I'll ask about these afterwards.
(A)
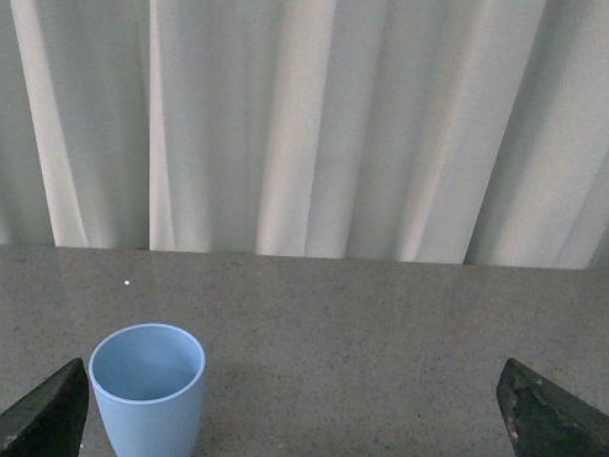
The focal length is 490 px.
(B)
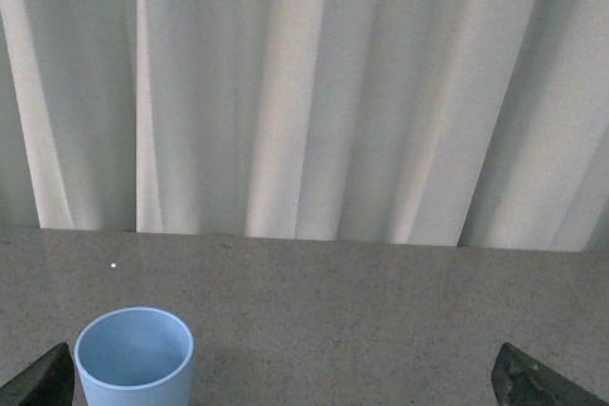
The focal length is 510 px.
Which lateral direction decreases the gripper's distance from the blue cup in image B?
left
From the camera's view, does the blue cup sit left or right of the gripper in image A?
left
